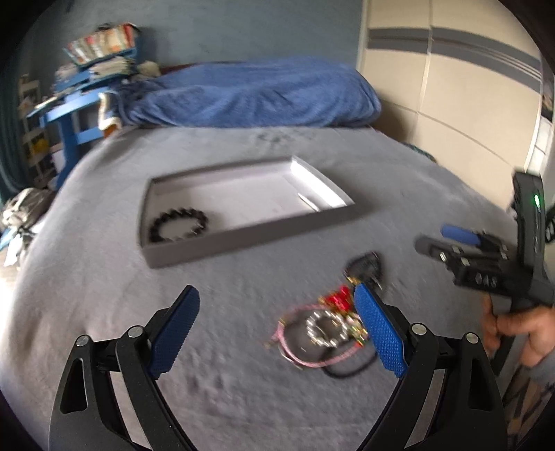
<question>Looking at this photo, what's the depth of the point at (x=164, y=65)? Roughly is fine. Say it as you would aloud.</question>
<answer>one thousand ninety-two millimetres</answer>
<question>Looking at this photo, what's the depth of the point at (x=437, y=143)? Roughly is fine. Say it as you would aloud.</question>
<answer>one thousand sixty-five millimetres</answer>
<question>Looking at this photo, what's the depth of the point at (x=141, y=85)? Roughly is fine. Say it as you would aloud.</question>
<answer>seven hundred ninety-six millimetres</answer>
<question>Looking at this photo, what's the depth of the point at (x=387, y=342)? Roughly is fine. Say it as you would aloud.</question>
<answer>sixty-nine millimetres</answer>
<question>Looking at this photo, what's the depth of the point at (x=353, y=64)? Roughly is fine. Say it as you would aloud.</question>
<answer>one thousand five hundred nine millimetres</answer>
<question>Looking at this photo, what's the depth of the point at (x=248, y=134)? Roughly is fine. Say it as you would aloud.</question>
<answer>six hundred eighty-two millimetres</answer>
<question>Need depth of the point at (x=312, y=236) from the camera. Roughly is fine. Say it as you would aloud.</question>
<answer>two hundred ninety-one millimetres</answer>
